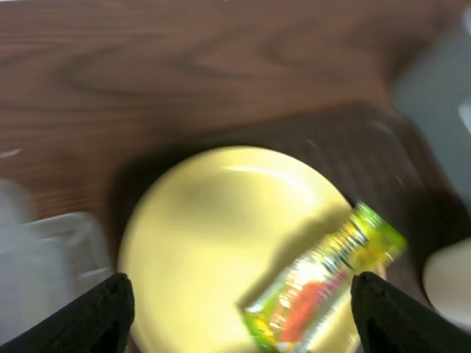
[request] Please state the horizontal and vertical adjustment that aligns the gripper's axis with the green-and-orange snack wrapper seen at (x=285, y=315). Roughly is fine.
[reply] Shift 3 cm right and 12 cm down.
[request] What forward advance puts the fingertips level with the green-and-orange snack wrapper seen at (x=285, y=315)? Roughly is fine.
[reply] 9 cm.
